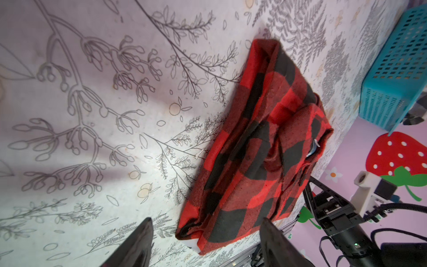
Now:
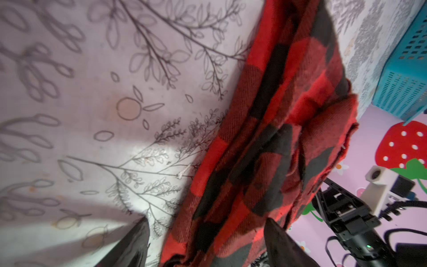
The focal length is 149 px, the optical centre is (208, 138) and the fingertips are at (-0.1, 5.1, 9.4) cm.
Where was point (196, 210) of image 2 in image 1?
[206, 181]
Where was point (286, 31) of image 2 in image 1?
[263, 65]
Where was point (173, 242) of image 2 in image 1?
[189, 206]
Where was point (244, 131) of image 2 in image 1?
[239, 126]
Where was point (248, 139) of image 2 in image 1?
[241, 132]
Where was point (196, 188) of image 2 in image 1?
[207, 164]
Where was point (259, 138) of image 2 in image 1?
[248, 129]
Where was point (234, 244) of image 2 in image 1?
[233, 201]
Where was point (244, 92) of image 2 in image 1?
[238, 101]
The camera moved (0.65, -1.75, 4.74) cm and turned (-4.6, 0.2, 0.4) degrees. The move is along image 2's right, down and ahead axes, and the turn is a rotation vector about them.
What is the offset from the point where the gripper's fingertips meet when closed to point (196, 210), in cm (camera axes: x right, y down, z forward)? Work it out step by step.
In image 1: (206, 181)
Lens distortion: small
Without the rotation = (206, 181) rotated by (4.6, -0.2, -0.4) degrees = (206, 168)
Shift in y = 168 - 210 = -42 px
Pixels from centre = 168 - 138 = 30 px
Depth = (focal length * move down - pixels from centre * move ahead) / shift = (149 * (-1.75) - 30 * 4.74) / (-42) = (-260.75 - 142.2) / (-42) = -402.95 / (-42) = 9.6 cm
Right of the camera ~ -0.8 cm
Down from the camera ~ 4.3 cm
From the fingertips = (right, down, depth) - fingertips = (-0.8, 4.3, 9.6) - (-0.1, 5.1, 9.4) = (-0.7, -0.8, 0.2) cm
Between the fingers? maybe
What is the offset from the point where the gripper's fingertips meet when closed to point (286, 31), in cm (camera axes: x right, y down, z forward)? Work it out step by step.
In image 1: (263, 65)
Lens distortion: small
Without the rotation = (263, 65) rotated by (4.6, -0.2, -0.4) degrees = (264, 49)
Shift in x = 264 - 286 = -22 px
Pixels from centre = 264 - 208 = 56 px
Depth = (focal length * move right - pixels from centre * move ahead) / shift = (149 * 0.65 - 56 * 4.74) / (-22) = (96.85 - 265.44) / (-22) = -168.59 / (-22) = 7.7 cm
Right of the camera ~ 4.0 cm
Down from the camera ~ -5.2 cm
From the fingertips = (right, down, depth) - fingertips = (4.0, -5.2, 7.7) - (-0.1, 5.1, 9.4) = (4.1, -10.3, -1.7) cm
Between the fingers? no
